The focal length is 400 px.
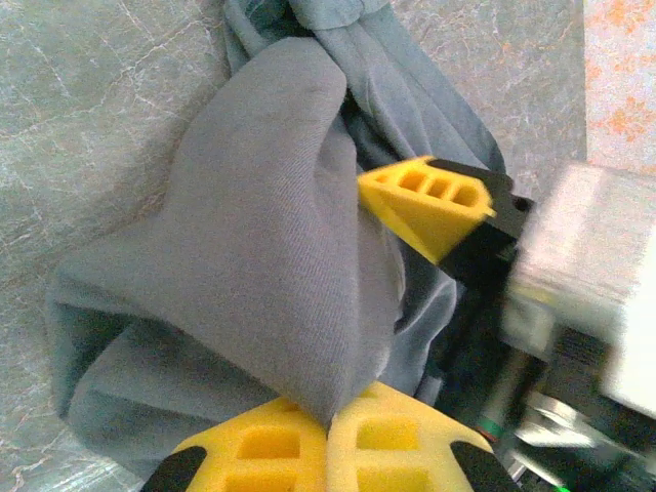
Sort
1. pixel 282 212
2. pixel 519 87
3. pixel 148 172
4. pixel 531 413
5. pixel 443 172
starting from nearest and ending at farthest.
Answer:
1. pixel 282 212
2. pixel 531 413
3. pixel 443 172
4. pixel 148 172
5. pixel 519 87

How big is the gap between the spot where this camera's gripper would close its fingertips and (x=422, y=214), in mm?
104

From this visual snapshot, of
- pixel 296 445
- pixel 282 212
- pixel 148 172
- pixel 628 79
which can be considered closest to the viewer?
pixel 296 445

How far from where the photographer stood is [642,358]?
80mm

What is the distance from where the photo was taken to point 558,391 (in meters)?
0.101

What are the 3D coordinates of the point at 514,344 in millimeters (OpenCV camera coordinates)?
(65, 33, 135)

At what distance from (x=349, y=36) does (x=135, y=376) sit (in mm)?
199

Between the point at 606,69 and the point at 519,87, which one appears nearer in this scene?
the point at 519,87

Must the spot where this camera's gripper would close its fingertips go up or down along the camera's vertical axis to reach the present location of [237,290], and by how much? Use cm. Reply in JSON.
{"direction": "up", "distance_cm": 2.4}

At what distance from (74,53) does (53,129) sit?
0.118 feet

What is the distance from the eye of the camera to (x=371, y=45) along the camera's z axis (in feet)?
0.762

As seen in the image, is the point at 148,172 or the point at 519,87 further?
the point at 519,87

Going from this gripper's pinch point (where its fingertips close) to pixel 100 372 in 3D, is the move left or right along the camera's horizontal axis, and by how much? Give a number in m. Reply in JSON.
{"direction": "left", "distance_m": 0.095}

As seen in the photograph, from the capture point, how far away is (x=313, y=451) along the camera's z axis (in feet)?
0.205

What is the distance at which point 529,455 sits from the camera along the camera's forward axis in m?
0.150

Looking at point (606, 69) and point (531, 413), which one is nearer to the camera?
point (531, 413)

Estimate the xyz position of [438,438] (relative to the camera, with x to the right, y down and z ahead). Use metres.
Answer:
(0.019, 0.031, 0.064)

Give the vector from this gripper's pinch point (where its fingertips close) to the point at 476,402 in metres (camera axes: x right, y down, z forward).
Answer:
(0.050, 0.017, 0.040)

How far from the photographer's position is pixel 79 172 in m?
0.185

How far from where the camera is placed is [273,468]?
0.059 metres

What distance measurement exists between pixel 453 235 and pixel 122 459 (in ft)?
0.597

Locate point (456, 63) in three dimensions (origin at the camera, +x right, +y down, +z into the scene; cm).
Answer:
(11.9, -16.3, 35.5)

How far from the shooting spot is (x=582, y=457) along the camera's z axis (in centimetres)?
14.2

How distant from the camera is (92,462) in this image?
0.645 feet

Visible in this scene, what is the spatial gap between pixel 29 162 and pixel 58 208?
0.073ft

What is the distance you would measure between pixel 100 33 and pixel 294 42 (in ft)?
0.301
